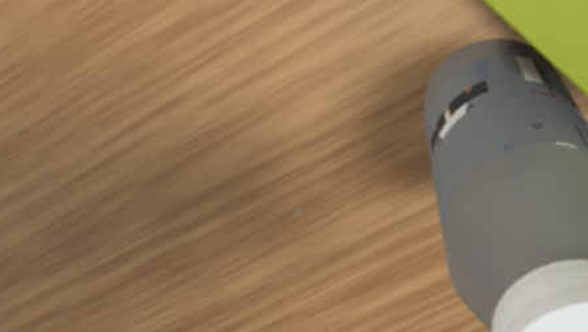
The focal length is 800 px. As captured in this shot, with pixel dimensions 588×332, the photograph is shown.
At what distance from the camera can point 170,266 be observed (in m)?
0.283

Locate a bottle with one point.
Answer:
(542,237)

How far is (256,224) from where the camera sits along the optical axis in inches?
10.72

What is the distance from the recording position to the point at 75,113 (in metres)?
0.258

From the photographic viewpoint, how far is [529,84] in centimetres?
20.3

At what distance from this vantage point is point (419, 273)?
0.276 m

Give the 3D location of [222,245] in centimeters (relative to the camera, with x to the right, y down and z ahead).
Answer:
(-2.4, 2.8, 27.7)

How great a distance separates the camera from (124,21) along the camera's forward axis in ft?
0.797

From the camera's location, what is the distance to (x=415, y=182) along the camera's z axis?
0.260 m

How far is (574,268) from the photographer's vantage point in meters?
0.142
